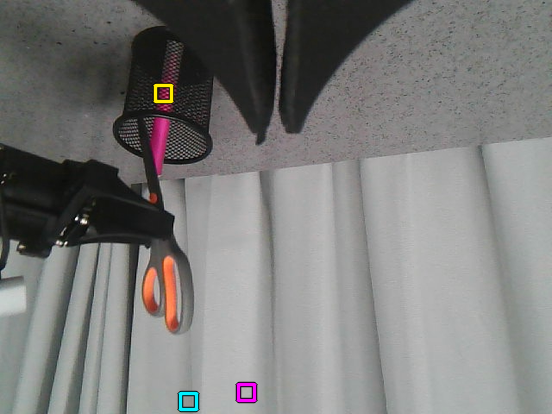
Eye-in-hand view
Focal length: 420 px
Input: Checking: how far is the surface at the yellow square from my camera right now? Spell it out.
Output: thirty-seven centimetres
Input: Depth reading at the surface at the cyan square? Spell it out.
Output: sixty-two centimetres
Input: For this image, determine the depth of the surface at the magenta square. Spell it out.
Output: fifty-six centimetres
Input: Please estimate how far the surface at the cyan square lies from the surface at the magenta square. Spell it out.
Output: eleven centimetres
